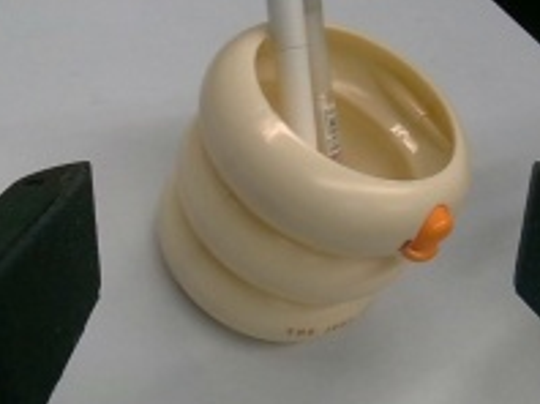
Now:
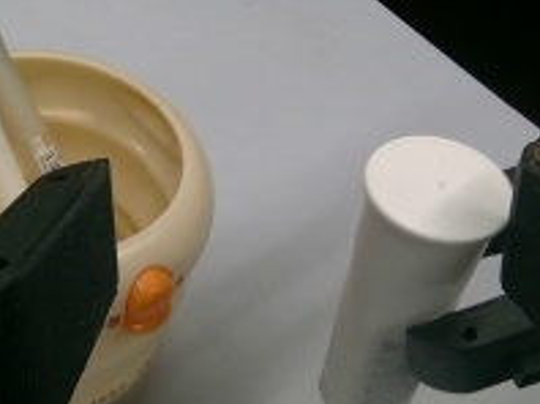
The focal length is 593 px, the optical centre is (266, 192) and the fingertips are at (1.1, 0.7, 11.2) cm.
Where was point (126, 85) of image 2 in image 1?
[397, 62]
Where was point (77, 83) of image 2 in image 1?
[347, 57]
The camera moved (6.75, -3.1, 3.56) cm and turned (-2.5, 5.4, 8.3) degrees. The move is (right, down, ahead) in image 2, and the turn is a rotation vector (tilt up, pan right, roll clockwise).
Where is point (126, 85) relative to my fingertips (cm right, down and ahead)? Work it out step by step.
Same point in image 1: (397, 62)
Lens distortion: small
Corrected for the turn = (397, 62) rotated by (2.5, -5.4, -8.3) degrees = (319, 23)
Parallax in x = 319 - 126 = 193 px
Pixels from centre = 319 - 266 = 53 px
Depth = (focal length × move right - pixels from centre × move ahead) / parallax = (593 × 6.75 - 53 × 3.56) / 193 = (4002.75 - 188.68) / 193 = 3814.07 / 193 = 19.8 cm
Right of the camera = (x - centre x) × depth / focal length = (126 - 266) × 19.8 / 593 = -4.7 cm
Down from the camera = (y - centre y) × depth / focal length = (85 - 192) × 19.8 / 593 = -3.6 cm
From the fingertips = (right, down, depth) - fingertips = (-4.7, -3.6, 19.8) - (1.1, 0.7, 11.2) = (-5.8, -4.3, 8.6) cm
Between the fingers? no
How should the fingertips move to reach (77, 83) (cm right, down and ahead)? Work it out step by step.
Same point in image 1: (347, 57)
Lens distortion: small
Corrected for the turn = (347, 57) rotated by (2.5, -5.4, -8.3) degrees = (269, 24)
Parallax in x = 269 - 77 = 192 px
Pixels from centre = 269 - 266 = 3 px
Depth = (focal length × move right - pixels from centre × move ahead) / parallax = (593 × 6.75 - 3 × 3.56) / 192 = (4002.75 - 10.68) / 192 = 3992.07 / 192 = 20.8 cm
Right of the camera = (x - centre x) × depth / focal length = (77 - 266) × 20.8 / 593 = -6.6 cm
Down from the camera = (y - centre y) × depth / focal length = (83 - 192) × 20.8 / 593 = -3.8 cm
From the fingertips = (right, down, depth) - fingertips = (-6.6, -3.8, 20.8) - (1.1, 0.7, 11.2) = (-7.7, -4.5, 9.6) cm
Between the fingers? no
